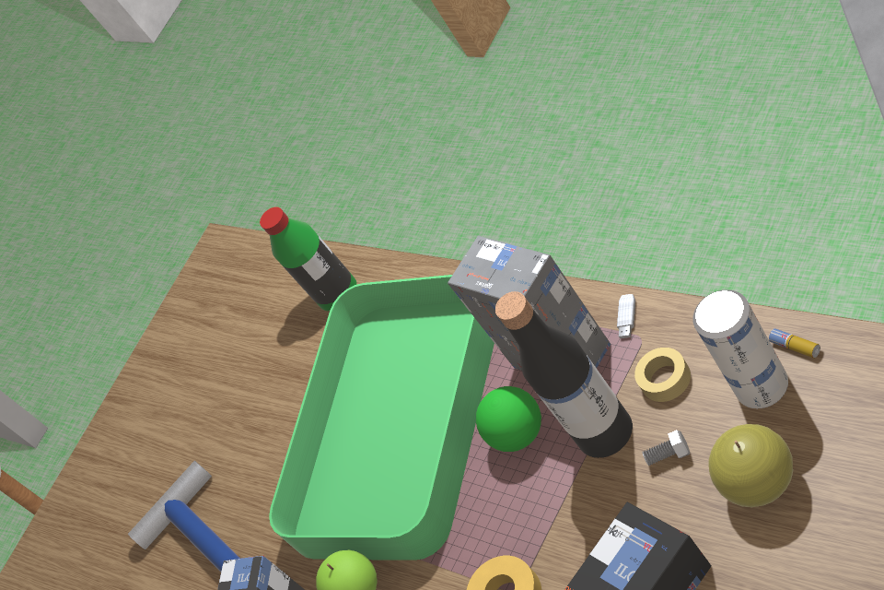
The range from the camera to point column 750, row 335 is 1.37 meters.
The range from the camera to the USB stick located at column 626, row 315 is 1.58 meters.
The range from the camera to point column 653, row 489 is 1.46 meters.
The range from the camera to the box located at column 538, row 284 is 1.46 meters.
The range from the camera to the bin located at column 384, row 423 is 1.66 meters.
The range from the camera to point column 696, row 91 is 2.82 meters.
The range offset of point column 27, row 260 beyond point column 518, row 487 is 1.95 meters.
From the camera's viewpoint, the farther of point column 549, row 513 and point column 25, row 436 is point column 25, row 436.
